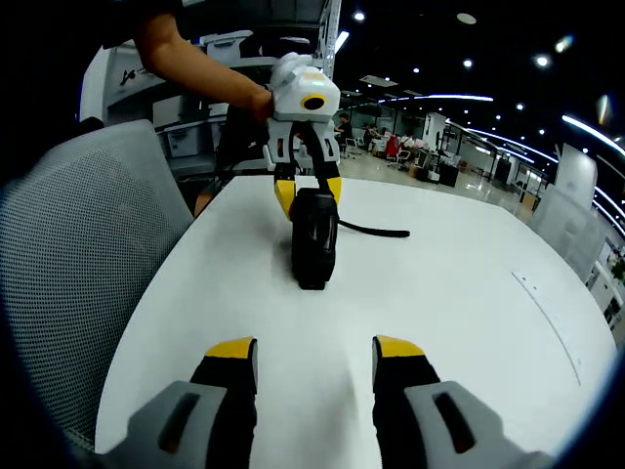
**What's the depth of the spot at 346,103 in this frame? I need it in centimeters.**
513.9 cm or so.

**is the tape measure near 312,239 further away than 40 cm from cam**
no

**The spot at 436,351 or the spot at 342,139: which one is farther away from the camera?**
The farther one is the spot at 342,139.

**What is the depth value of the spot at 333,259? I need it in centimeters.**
Maybe 20.3 cm.

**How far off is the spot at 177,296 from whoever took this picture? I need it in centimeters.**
The spot at 177,296 sits about 17.6 cm away.

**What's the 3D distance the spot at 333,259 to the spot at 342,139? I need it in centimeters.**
It's about 500.4 cm.

